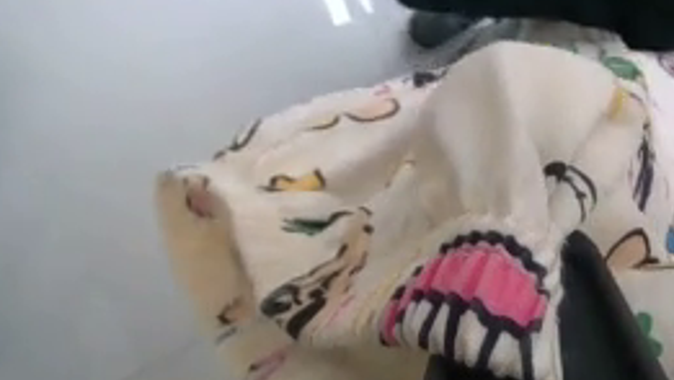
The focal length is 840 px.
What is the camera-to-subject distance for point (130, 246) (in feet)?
2.770

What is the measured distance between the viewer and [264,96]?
864 mm

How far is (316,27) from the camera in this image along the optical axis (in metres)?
0.878

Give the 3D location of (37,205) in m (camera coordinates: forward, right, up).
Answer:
(0.814, -0.271, -0.017)

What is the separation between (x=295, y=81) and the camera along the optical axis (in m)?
0.874

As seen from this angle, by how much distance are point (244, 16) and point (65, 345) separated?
360 mm

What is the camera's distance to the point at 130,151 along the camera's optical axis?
0.837 m

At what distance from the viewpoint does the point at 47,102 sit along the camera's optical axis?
810mm

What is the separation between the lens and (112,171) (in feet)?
2.731

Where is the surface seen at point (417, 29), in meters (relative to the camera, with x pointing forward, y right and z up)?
(0.900, 0.088, 0.168)

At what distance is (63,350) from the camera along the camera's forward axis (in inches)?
32.57

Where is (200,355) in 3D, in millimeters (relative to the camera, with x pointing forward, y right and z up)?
(869, -137, -170)

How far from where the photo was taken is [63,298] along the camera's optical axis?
825 millimetres
